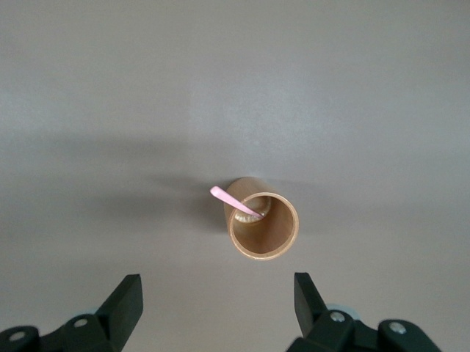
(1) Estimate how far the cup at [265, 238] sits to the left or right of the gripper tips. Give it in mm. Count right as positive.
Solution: 50
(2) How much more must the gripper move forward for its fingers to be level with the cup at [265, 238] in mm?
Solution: 206
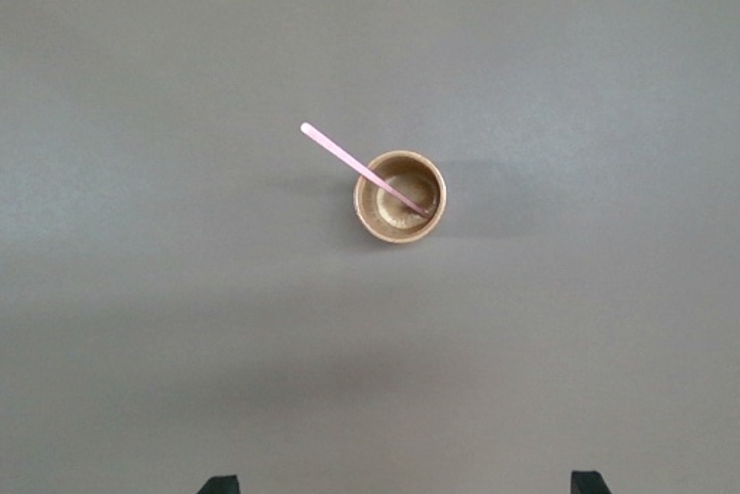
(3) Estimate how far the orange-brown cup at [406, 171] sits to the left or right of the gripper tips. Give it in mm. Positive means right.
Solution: -22
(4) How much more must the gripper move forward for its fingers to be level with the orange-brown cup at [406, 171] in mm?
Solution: 403
